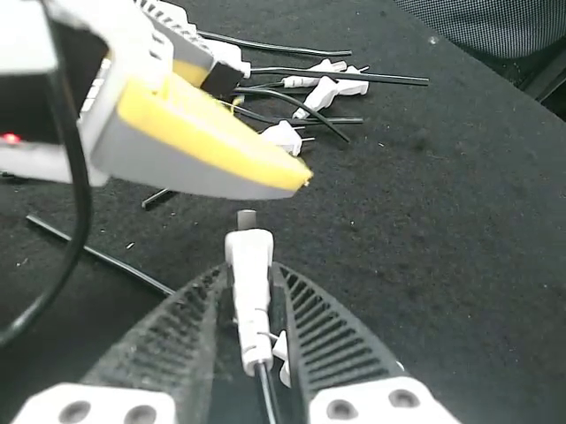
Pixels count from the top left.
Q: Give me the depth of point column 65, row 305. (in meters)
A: 0.177 m
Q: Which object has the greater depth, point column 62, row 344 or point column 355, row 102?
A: point column 355, row 102
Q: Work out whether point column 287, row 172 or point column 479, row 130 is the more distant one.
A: point column 479, row 130
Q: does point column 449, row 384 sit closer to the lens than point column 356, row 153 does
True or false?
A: true
